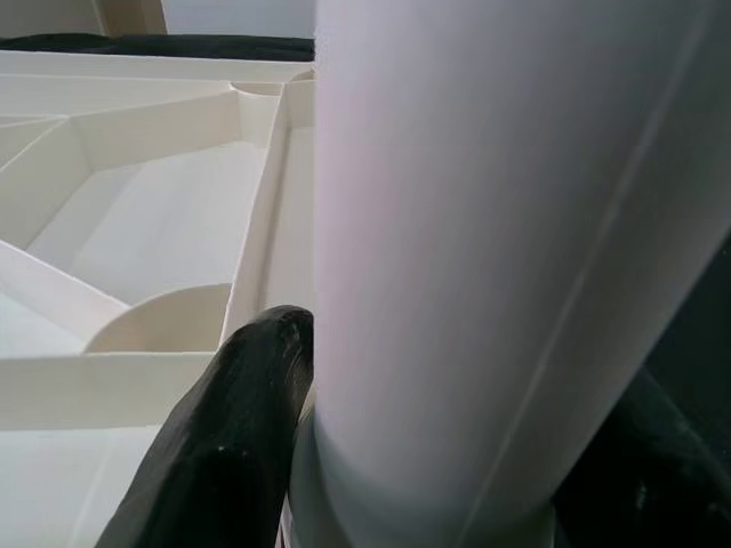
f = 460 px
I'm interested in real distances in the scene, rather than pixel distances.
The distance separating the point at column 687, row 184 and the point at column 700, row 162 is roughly 2 mm.
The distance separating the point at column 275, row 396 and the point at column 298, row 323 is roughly 18 mm.
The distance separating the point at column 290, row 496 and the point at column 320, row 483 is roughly 5 mm.
